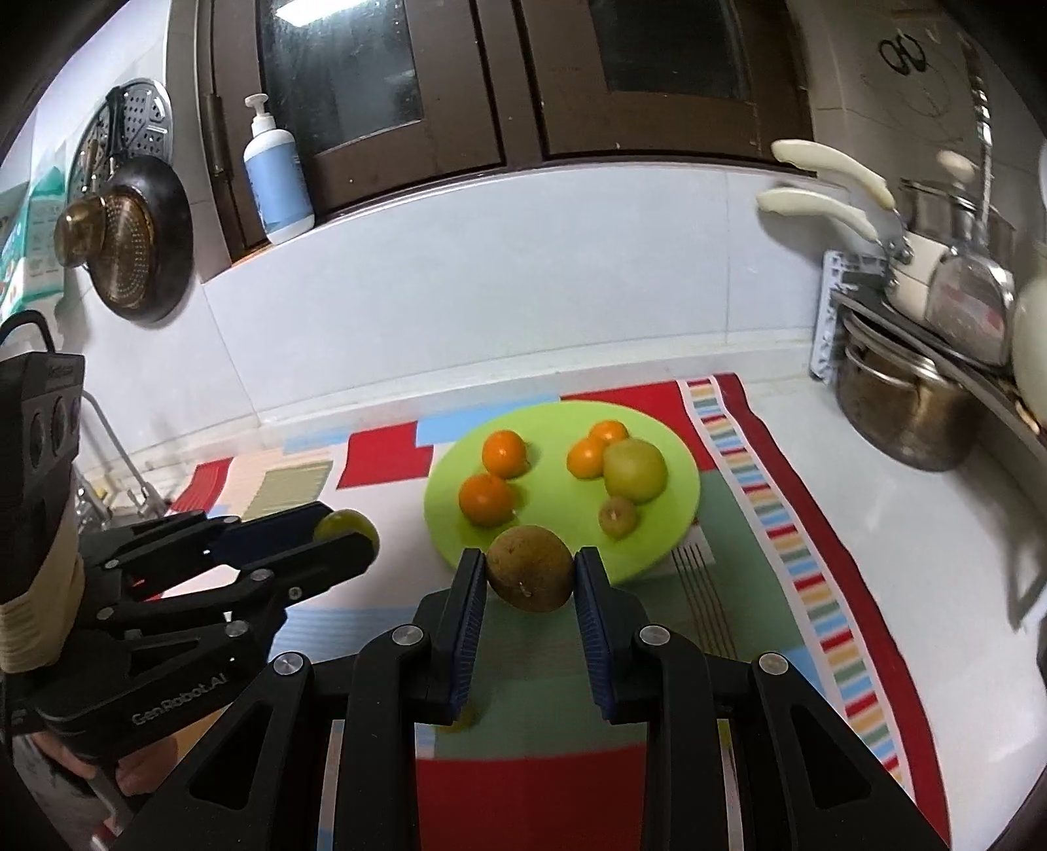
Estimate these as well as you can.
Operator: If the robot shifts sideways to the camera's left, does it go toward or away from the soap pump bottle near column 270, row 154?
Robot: Toward
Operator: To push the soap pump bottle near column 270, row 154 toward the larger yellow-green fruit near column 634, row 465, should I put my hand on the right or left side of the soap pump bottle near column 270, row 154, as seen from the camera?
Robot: Left
